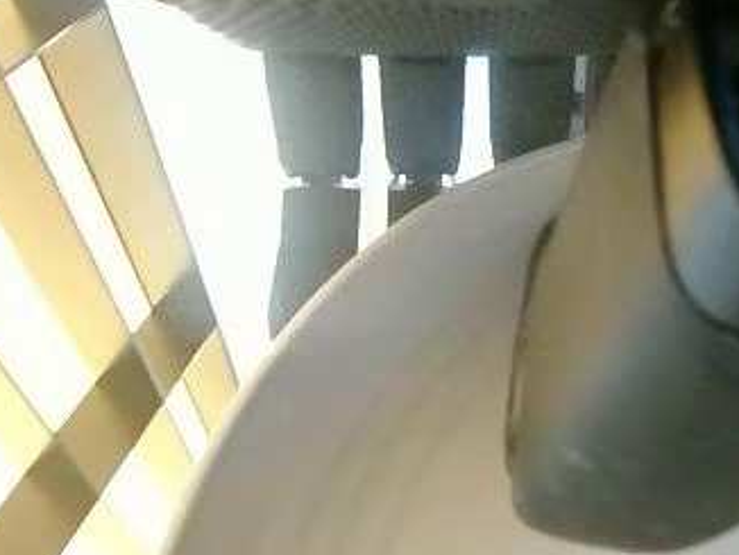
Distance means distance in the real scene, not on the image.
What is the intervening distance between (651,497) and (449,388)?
0.123 ft

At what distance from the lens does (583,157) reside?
6.4cm

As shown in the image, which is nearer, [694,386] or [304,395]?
[694,386]

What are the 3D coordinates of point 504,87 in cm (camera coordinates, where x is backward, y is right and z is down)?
(-9.7, 1.9, -2.8)

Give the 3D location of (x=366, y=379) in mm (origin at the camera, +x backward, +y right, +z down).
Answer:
(-99, 0, 14)

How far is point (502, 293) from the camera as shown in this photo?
9.8cm

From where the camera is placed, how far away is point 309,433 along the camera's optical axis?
0.319ft

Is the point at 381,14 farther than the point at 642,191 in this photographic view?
Yes

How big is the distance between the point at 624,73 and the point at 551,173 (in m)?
0.034

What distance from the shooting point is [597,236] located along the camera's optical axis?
61mm

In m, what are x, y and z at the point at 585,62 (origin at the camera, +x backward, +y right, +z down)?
(-0.094, 0.031, -0.031)

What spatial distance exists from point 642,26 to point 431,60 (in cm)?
4.1

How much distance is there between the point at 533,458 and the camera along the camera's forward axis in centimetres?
8.1

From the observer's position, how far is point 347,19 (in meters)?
0.077

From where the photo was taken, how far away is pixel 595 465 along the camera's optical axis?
72 millimetres

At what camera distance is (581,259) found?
65 mm

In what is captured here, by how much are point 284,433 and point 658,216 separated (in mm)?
61

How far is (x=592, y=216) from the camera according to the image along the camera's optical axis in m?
0.062

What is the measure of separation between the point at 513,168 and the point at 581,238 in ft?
0.091
